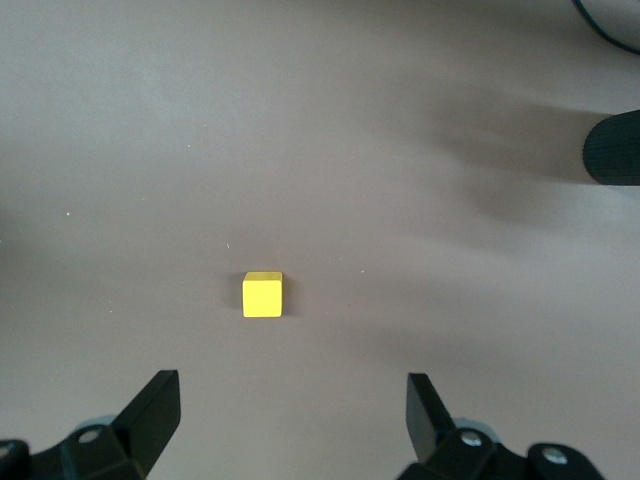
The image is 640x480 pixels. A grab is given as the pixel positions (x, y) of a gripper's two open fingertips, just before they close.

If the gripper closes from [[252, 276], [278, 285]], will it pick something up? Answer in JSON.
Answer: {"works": false, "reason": "too_narrow"}

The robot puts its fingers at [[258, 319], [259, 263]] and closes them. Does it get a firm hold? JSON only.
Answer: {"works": true}

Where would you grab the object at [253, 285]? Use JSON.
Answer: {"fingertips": [[239, 292], [290, 292]]}

